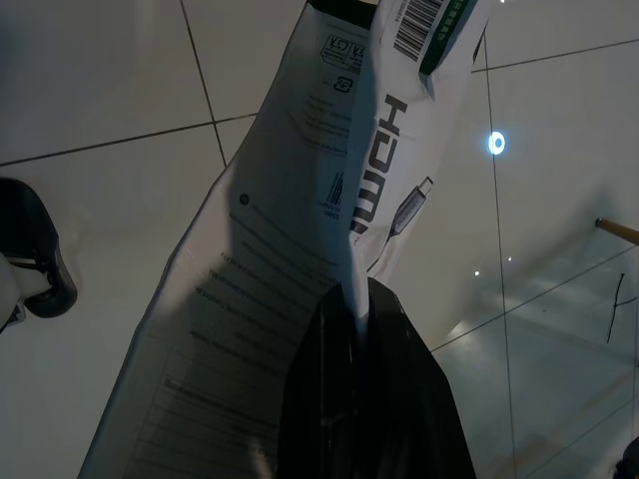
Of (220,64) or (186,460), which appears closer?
(186,460)

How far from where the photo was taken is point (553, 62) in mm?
913

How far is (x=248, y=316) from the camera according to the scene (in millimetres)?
111

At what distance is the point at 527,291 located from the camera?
1011 mm

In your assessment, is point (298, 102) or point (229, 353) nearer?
point (229, 353)

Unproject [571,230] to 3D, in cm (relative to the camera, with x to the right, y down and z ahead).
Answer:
(64.8, -1.2, 104.0)

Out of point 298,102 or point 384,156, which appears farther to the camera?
point 298,102

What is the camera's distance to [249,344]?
110mm

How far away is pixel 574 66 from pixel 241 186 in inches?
43.39

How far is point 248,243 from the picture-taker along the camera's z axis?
0.375 feet

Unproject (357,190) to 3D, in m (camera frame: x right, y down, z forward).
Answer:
(0.008, -0.010, 0.092)

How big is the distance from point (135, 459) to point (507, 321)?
1.05 metres

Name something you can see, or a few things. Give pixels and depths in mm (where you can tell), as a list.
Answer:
- white paper packet (299, 229): 120 mm
- pale tiled floor (90, 90)

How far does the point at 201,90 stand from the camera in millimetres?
605

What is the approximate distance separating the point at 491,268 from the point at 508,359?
0.890ft

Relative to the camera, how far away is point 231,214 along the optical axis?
0.11m

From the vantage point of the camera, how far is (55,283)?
552mm

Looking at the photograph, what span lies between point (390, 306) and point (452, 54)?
82mm
